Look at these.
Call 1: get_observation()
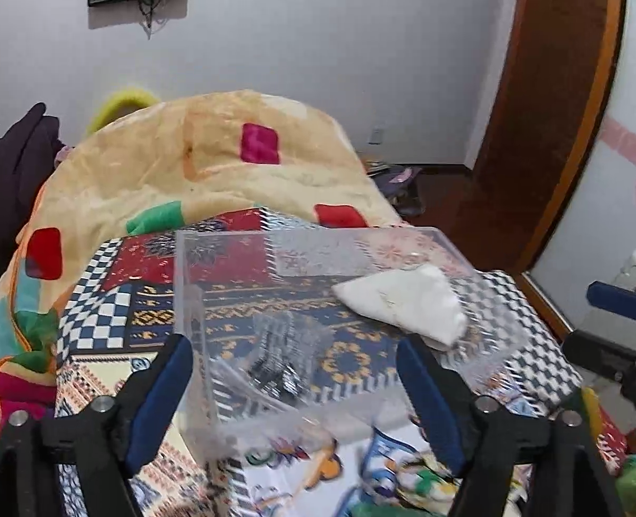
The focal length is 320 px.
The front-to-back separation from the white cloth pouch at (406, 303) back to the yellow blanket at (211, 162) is 28.4 cm.
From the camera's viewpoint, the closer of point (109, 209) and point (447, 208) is point (109, 209).
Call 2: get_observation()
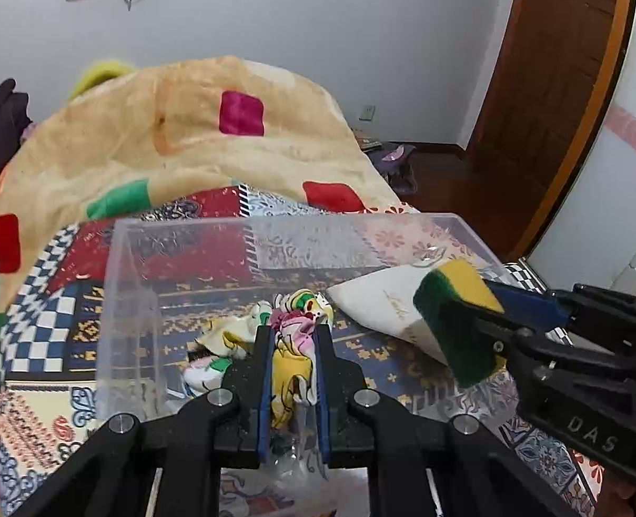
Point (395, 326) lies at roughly 21.7 cm from the camera.
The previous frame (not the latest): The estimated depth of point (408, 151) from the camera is 189.2 cm.
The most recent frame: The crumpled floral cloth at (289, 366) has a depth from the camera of 11.4 cm.
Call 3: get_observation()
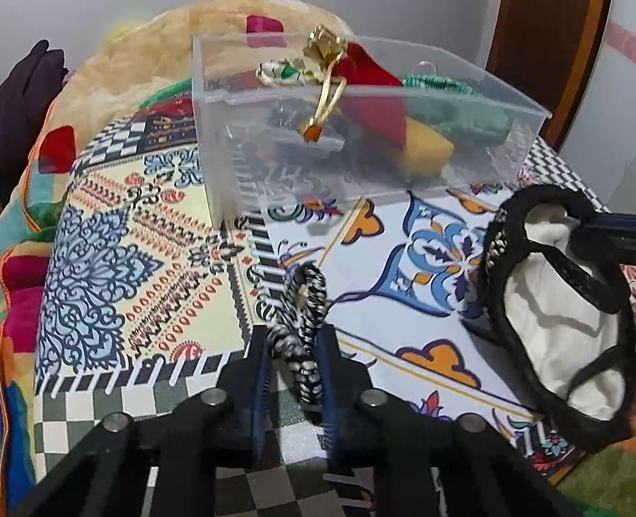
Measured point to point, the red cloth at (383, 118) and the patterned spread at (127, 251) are 15.5 cm apart.
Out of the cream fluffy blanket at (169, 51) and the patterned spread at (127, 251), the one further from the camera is the cream fluffy blanket.
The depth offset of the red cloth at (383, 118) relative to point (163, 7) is -77.3 cm.
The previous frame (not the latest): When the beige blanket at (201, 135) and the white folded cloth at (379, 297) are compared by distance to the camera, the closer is the white folded cloth.
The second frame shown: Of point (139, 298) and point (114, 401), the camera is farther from point (139, 298).
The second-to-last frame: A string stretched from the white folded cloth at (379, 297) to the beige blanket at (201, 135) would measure 41.5 cm.
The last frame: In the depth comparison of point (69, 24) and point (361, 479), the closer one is point (361, 479).
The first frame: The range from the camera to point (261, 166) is 58.6 cm.
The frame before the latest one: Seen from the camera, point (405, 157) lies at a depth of 133.9 cm.
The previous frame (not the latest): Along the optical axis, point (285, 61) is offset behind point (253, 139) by 73.1 cm.
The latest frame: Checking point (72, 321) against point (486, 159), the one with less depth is point (72, 321).
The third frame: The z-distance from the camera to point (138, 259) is 15.4 cm.
